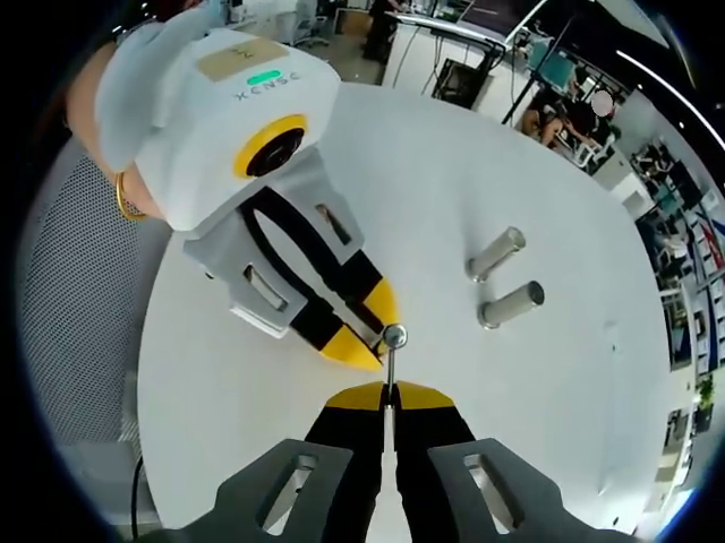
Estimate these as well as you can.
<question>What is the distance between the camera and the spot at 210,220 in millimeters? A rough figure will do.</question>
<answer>I'd say 75 mm.</answer>
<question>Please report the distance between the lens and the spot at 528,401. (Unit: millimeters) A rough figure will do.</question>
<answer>Depth: 173 mm.</answer>
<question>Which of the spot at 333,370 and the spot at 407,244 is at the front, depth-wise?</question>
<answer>the spot at 333,370</answer>
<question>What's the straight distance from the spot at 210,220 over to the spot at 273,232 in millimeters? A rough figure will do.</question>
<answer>It comes to 124 mm.</answer>
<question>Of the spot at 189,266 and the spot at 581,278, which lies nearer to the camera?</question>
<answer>Pretty sure it's the spot at 189,266.</answer>
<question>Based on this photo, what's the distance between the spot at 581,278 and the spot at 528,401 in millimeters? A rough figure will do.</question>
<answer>About 208 mm apart.</answer>
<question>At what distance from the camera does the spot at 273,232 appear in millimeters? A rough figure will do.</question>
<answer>That's 195 mm.</answer>
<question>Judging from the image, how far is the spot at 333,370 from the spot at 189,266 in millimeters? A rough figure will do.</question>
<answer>About 156 mm, straight-line.</answer>
